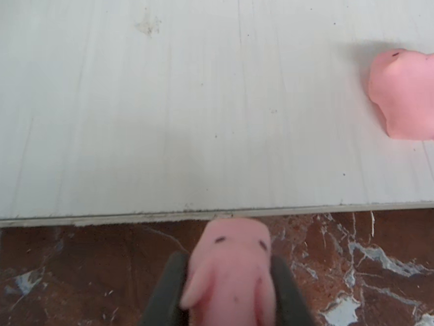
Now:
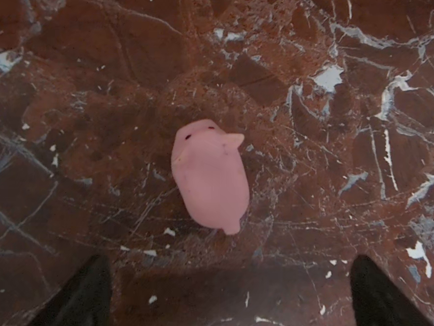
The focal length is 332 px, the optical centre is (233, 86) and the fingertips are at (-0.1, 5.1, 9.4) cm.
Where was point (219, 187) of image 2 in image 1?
out of view
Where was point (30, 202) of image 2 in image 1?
out of view
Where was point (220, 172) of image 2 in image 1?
out of view
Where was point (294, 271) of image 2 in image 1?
out of view
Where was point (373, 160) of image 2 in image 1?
out of view
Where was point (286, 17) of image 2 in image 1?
[300, 234]
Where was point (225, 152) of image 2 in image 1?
out of view
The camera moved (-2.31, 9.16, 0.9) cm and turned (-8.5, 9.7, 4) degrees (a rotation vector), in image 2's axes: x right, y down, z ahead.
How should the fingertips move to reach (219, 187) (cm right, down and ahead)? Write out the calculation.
Match in image 1: out of view, so can't triangulate
Depth ≈ 14.2 cm
Right of the camera ≈ -0.6 cm
Down from the camera ≈ 4.0 cm
Offset = (right, down, depth) - fingertips = (-0.6, 4.0, 14.2) - (-0.1, 5.1, 9.4) = (-0.5, -1.1, 4.8) cm
Between the fingers? no
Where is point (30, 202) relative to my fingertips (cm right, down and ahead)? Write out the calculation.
Match in image 1: out of view, so can't triangulate
Depth ≈ 14.4 cm
Right of the camera ≈ -8.8 cm
Down from the camera ≈ 4.7 cm
Offset = (right, down, depth) - fingertips = (-8.8, 4.7, 14.4) - (-0.1, 5.1, 9.4) = (-8.7, -0.4, 5.0) cm
Between the fingers? no
